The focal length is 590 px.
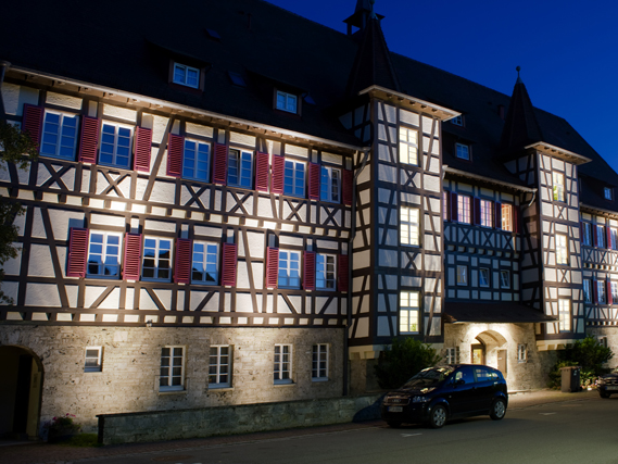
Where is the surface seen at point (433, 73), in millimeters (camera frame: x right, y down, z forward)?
(6609, -8389, 31294)

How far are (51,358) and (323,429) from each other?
6.96 m

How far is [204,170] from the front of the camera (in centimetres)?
1776

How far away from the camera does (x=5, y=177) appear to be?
14.5 m

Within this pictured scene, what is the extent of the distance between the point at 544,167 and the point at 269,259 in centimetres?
1535

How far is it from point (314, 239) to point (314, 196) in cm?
146

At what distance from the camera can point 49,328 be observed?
48.0 feet

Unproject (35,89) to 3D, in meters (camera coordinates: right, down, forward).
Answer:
(-7.02, -3.65, 15.21)

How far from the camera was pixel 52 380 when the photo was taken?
14.5 metres

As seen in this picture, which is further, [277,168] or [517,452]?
[277,168]

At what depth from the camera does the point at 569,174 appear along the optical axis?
93.3ft

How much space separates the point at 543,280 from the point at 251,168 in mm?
14766

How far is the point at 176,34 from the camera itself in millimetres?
20294

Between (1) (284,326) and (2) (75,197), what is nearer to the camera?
(2) (75,197)

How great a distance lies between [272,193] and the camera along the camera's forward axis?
1891 cm

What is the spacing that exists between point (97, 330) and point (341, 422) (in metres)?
6.92

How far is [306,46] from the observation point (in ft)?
83.9

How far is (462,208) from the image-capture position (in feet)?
81.5

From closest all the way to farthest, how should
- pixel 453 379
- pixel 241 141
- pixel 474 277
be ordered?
1. pixel 453 379
2. pixel 241 141
3. pixel 474 277

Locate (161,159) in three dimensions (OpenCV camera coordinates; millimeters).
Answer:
(-4211, -2075, 16887)

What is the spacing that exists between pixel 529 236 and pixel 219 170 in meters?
15.7

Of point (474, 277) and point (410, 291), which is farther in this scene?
point (474, 277)

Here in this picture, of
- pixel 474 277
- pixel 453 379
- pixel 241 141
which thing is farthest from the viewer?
pixel 474 277
